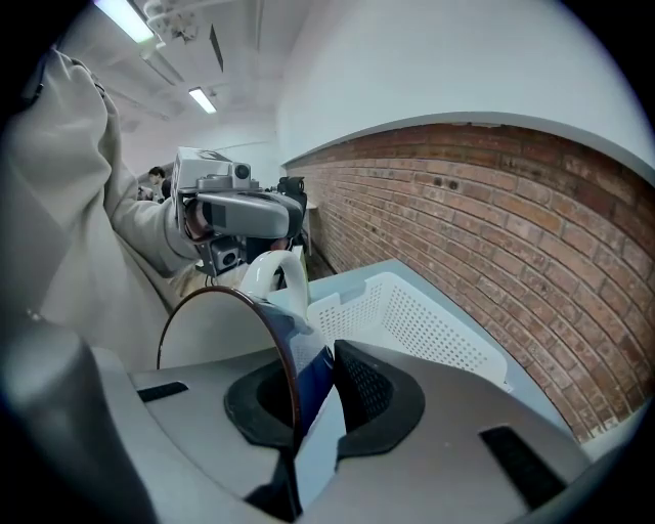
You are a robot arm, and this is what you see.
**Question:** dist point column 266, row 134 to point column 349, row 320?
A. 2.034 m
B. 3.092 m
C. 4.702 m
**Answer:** C

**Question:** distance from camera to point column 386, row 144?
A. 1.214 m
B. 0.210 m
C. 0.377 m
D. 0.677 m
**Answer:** D

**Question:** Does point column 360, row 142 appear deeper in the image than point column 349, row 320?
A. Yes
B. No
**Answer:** A

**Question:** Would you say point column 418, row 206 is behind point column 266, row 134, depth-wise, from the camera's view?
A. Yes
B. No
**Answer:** B

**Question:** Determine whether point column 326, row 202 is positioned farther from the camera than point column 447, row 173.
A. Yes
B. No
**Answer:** A

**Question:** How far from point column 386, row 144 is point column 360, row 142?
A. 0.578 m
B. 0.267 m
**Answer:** B

